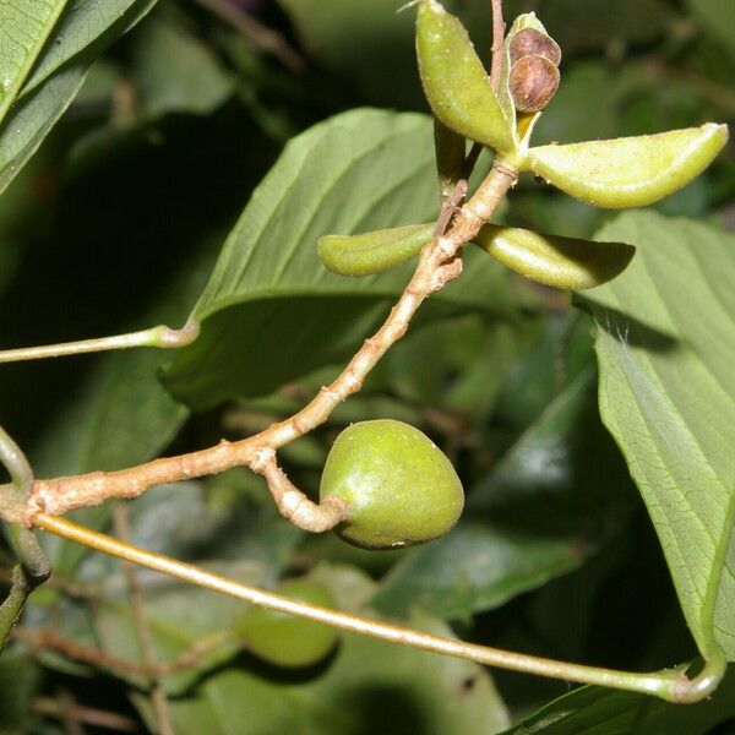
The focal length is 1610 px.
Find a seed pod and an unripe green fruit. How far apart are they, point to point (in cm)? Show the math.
Seed pod: at (630, 164), depth: about 15.5 cm
Unripe green fruit: at (391, 485), depth: about 16.2 cm
Gap across the image: about 3.9 cm
Depth gap = 16.2 - 15.5 = 0.7 cm
Straight-line distance = sqrt(gap across the image^2 + depth gap^2) = sqrt(3.9^2 + 0.7^2) = 4.0 cm
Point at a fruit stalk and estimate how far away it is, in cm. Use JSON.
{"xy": [310, 413], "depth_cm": 16.9}
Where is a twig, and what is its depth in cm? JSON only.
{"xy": [403, 636], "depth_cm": 16.7}
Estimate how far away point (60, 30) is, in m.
0.191
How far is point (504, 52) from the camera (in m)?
0.164
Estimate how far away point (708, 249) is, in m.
0.237
